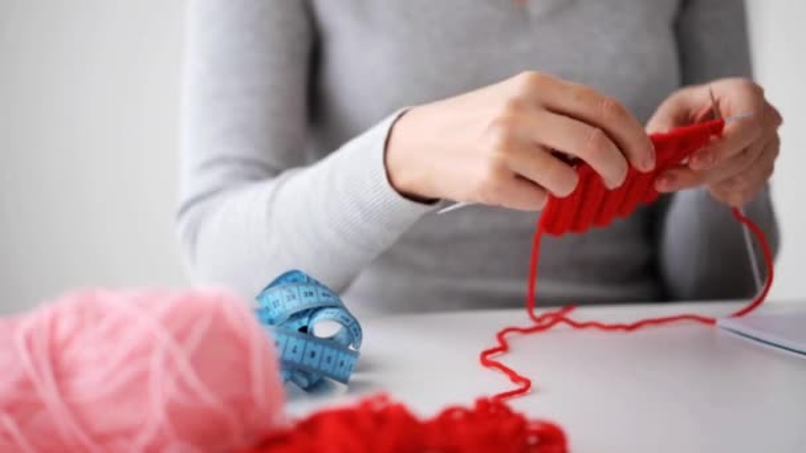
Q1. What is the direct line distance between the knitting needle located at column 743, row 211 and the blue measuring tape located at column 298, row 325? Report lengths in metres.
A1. The distance is about 0.360 m.

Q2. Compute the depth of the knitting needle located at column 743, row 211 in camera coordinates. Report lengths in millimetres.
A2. Somewhere near 791 mm.

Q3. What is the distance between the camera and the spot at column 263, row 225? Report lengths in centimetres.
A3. Looks like 70.5 cm.

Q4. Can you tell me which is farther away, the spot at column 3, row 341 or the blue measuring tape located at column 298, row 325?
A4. The blue measuring tape located at column 298, row 325 is further away.

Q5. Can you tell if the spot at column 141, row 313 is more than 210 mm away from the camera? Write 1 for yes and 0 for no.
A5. 1

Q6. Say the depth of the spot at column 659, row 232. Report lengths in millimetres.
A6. Close to 863 mm.

